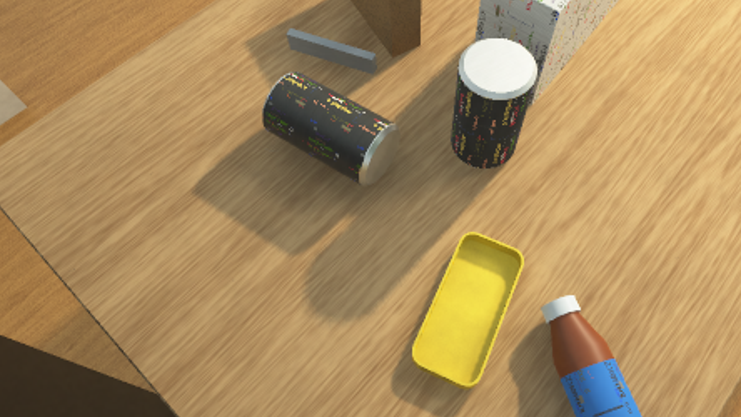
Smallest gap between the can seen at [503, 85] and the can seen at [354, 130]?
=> 5.1 centimeters
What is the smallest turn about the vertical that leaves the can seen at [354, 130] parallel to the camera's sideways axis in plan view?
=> 35°
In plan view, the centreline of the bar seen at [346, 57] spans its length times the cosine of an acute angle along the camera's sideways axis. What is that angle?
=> 23°
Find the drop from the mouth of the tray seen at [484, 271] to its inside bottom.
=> 1.5 centimeters
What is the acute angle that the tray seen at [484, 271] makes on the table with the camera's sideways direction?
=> 64°
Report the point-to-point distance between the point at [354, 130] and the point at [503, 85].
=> 13.8 centimeters
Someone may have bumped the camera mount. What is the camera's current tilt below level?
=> 64°
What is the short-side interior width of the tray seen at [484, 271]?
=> 5.6 centimeters
